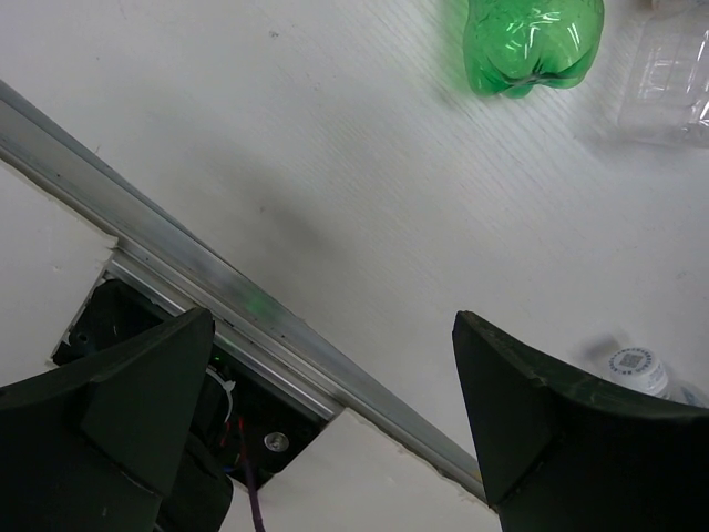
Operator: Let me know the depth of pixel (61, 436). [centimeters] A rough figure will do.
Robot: Approx. 7 cm
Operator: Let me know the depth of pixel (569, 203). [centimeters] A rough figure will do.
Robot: Approx. 27 cm
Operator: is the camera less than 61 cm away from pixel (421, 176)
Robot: Yes
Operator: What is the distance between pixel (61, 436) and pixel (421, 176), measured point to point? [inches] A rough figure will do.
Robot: Approx. 9 in
